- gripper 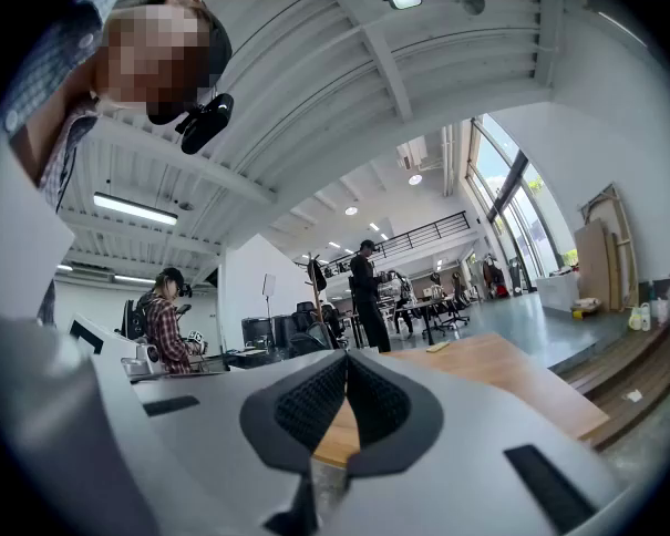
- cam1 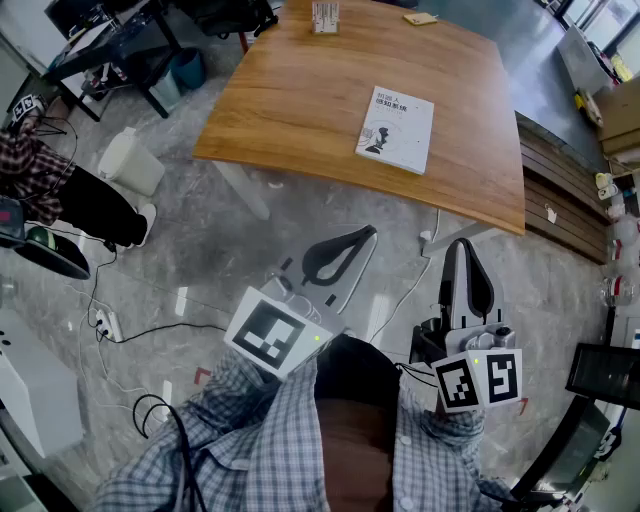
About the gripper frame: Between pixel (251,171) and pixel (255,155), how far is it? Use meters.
0.26m
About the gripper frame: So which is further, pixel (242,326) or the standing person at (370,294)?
pixel (242,326)
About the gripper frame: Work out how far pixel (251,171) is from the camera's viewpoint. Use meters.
1.80m
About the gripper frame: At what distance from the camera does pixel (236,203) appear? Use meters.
2.22m
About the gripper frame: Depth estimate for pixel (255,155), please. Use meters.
1.59m
